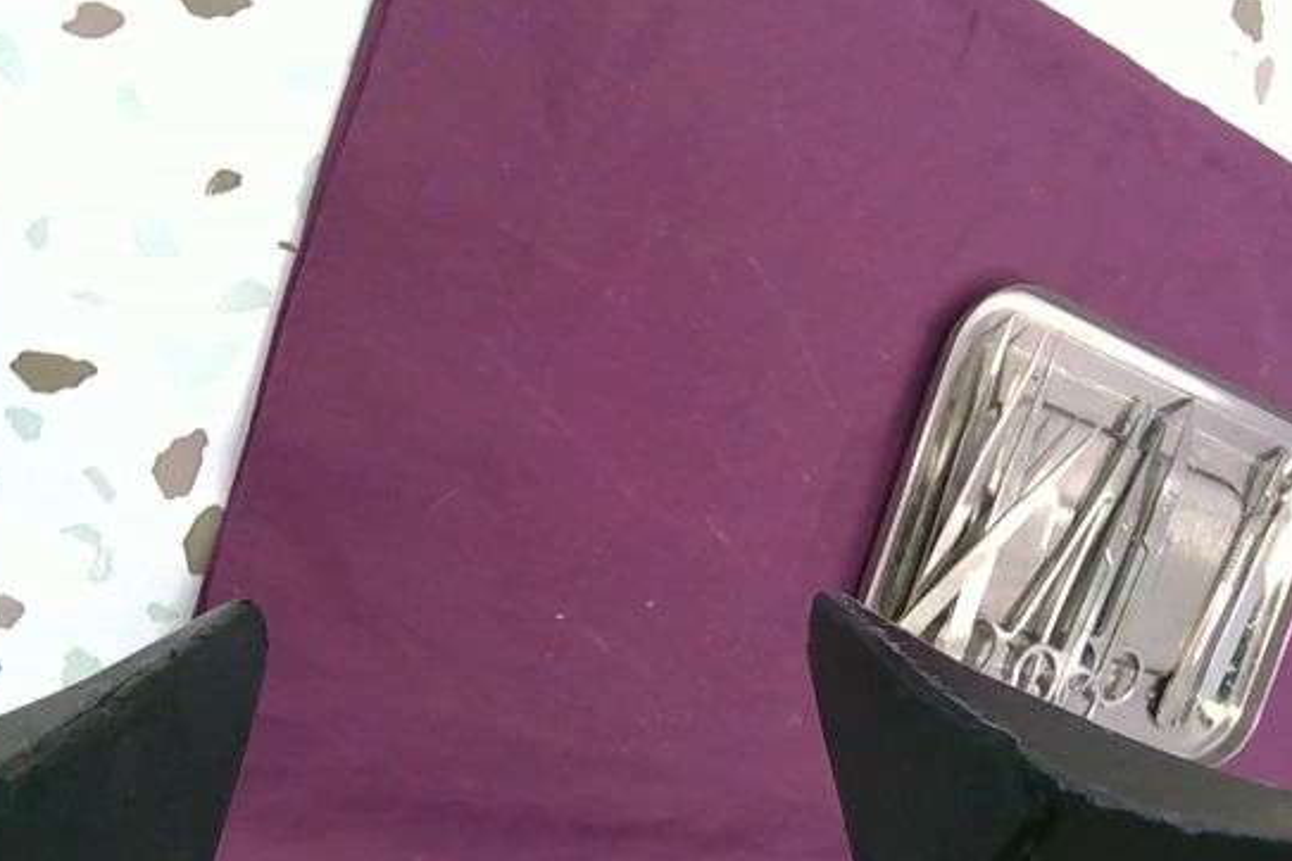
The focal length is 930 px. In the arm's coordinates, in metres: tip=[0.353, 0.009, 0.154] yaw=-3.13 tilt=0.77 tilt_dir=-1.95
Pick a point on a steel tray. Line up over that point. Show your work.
Steel tray: at (931, 436)
Where the gripper would land: (394, 472)
Gap right in the image ≈ 0.198 m
Gap up in the image ≈ 0.004 m
Image right, in the arm's axes = (cos(yaw), sin(yaw)) = (cos(-3.13), sin(-3.13)) = (-1.000, -0.012)
Image up, in the arm's axes = (-sin(yaw), cos(yaw)) = (0.012, -1.000)
Move = gap right × image right + gap up × image up = 0.198 × (-1.000, -0.012) + 0.004 × (0.012, -1.000) = (-0.198, -0.006) m
New position = tip + move = (0.353, 0.009) + (-0.198, -0.006) = (0.155, 0.003) m
Distance to move = √((-0.198)² + (-0.006)²) = 0.198 m
Lined up already (within 0.02 m)? 0.198 ≥ 0.02, so no
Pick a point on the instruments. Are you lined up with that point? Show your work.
Instruments: at (1074, 543)
Where the gripper would land: (394, 472)
Gap right in the image ≈ 0.276 m
Gap up in the image ≈ -0.044 m
Image right, in the arm's axes = (cos(yaw), sin(yaw)) = (cos(-3.13), sin(-3.13)) = (-1.000, -0.012)
Image up, in the arm's axes = (-sin(yaw), cos(yaw)) = (0.012, -1.000)
Move = gap right × image right + gap up × image up = 0.276 × (-1.000, -0.012) + (-0.044) × (0.012, -1.000) = (-0.277, 0.041) m
New position = tip + move = (0.353, 0.009) + (-0.277, 0.041) = (0.076, 0.050) m
Distance to move = √((-0.277)² + 0.041²) = 0.280 m
Lined up (within 0.02 m)? 0.280 ≥ 0.02, so no
